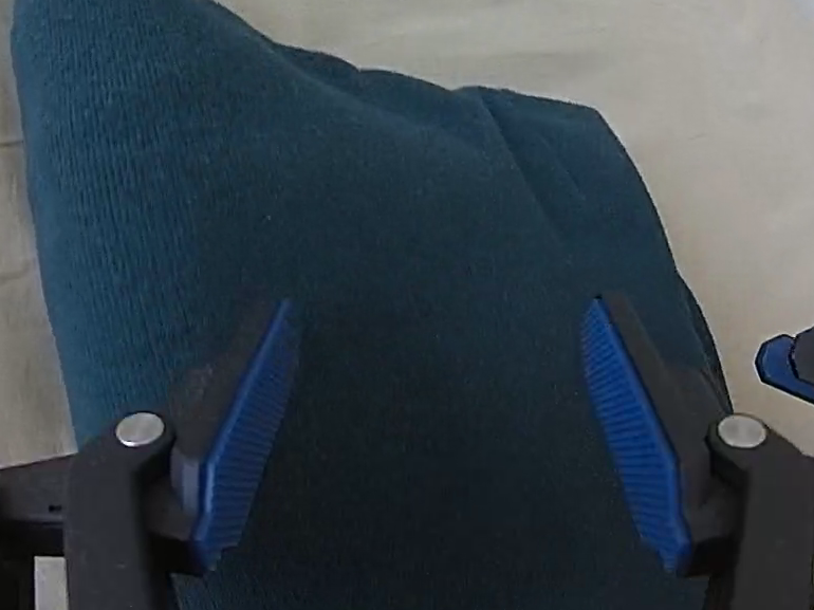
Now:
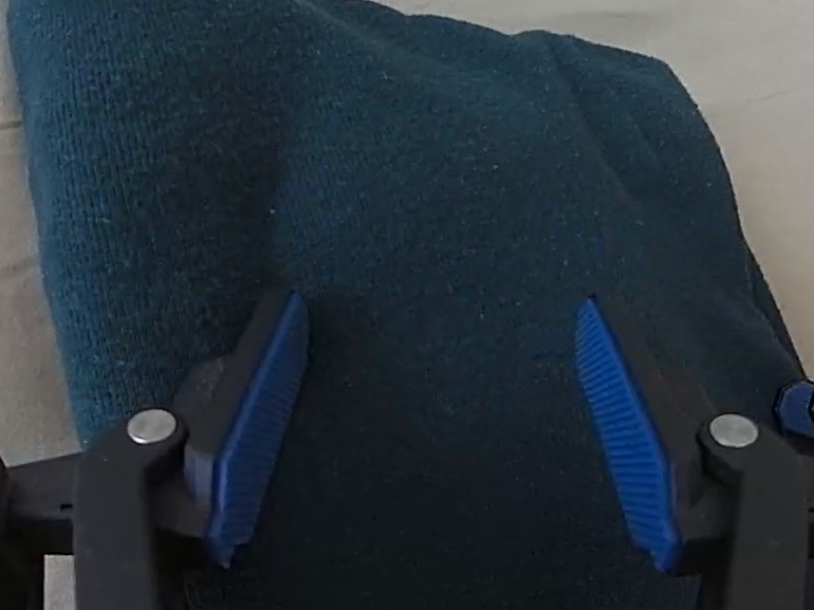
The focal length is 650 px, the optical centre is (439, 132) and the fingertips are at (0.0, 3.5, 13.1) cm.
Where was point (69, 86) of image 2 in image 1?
[65, 109]
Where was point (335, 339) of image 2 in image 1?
[317, 349]
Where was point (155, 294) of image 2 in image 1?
[143, 306]
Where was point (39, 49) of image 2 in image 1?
[39, 69]
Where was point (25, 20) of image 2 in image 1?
[28, 38]
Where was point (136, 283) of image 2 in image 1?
[126, 296]
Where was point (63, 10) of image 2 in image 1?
[61, 30]
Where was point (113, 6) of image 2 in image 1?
[108, 27]
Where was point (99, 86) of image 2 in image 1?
[93, 108]
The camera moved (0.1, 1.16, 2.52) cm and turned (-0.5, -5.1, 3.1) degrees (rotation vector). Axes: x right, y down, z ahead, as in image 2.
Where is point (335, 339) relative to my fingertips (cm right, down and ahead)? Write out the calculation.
Same point in image 1: (317, 349)
Lens distortion: too large to triangulate
Estimated depth ≈ 13.1 cm
Right of the camera ≈ -2.2 cm
Down from the camera ≈ 4.4 cm
From the fingertips = (right, down, depth) - fingertips = (-2.2, 4.4, 13.1) - (0.0, 3.5, 13.1) = (-2.2, 0.9, 0.0) cm
Between the fingers? maybe
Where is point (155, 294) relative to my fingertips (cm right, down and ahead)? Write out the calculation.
Same point in image 1: (143, 306)
Lens distortion: too large to triangulate
Estimated depth ≈ 11.2 cm
Right of the camera ≈ -5.4 cm
Down from the camera ≈ 3.1 cm
From the fingertips = (right, down, depth) - fingertips = (-5.4, 3.1, 11.2) - (0.0, 3.5, 13.1) = (-5.4, -0.4, -1.9) cm
Between the fingers? no
